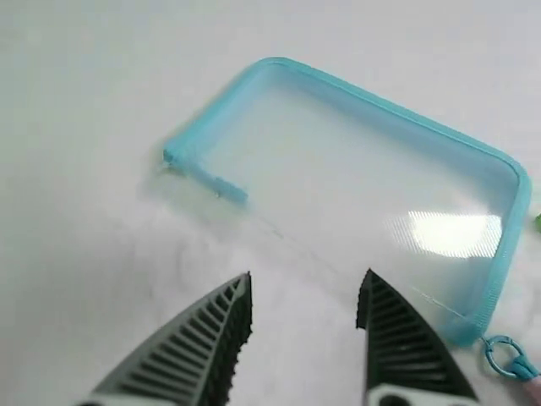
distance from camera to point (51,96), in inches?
Looks like 11.7 in.
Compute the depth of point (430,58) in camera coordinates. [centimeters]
It's about 29.7 cm away.
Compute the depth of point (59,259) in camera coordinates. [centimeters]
The depth is 25.0 cm.
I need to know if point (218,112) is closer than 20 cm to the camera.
no
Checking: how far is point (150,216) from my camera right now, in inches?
10.5 in.
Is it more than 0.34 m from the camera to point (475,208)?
no
